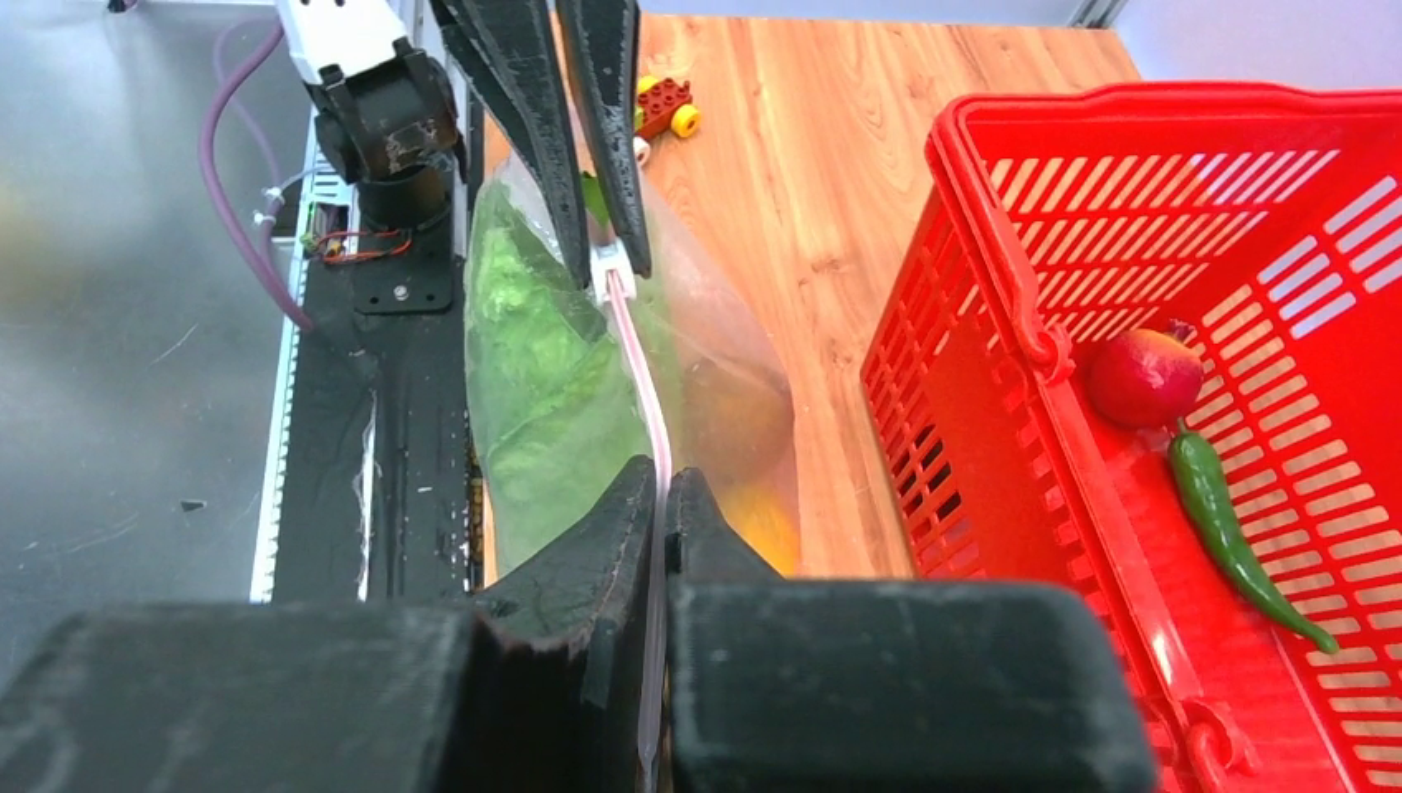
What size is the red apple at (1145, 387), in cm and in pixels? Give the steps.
True size ≈ 7.2 cm
Edge pixels: (1141, 329), (1148, 426)
Apparent size = √((1148 - 1141)² + (426 - 329)²) = 97 px
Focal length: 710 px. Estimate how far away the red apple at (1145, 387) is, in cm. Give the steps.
Distance from the camera = focal length × true size / apparent size = 710 × 7.2 / 97 = 52.7 cm
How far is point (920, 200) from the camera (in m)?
0.65
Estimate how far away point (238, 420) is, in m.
0.47
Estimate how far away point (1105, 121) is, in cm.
37.0
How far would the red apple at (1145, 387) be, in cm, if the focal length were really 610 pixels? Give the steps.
Distance from the camera = focal length × true size / apparent size = 610 × 7.2 / 97 = 45.3 cm
